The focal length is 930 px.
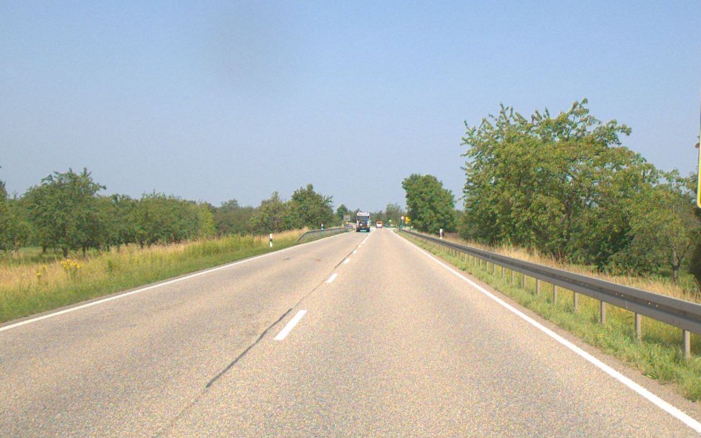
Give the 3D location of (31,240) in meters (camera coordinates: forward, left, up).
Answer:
(61.71, 20.57, -1.31)

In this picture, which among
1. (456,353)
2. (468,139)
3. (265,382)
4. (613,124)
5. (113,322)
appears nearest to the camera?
(265,382)

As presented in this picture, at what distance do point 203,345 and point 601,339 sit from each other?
5.25m

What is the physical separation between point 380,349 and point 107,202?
5759 cm

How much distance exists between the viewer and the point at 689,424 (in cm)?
724

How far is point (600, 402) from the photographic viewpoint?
819cm

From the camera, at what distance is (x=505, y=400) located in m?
8.31

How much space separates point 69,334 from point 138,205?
229ft

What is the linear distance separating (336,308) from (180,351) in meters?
5.98

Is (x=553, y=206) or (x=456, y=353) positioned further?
(x=553, y=206)

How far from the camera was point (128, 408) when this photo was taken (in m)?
7.81

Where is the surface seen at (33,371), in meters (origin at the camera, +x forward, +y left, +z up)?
(9.72, 3.22, -1.48)

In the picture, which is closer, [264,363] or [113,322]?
[264,363]

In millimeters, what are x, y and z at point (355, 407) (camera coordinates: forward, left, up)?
(7922, -44, -1522)

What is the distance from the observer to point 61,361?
34.1 feet

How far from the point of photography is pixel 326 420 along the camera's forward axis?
7449 millimetres

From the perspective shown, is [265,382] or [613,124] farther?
[613,124]

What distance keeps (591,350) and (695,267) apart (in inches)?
1854

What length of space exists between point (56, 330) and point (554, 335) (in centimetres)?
704

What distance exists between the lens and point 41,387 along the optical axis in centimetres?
888

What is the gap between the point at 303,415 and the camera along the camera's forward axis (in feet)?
25.2

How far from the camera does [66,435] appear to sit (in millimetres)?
6901

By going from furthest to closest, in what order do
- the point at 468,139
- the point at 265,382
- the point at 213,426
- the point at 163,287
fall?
1. the point at 468,139
2. the point at 163,287
3. the point at 265,382
4. the point at 213,426
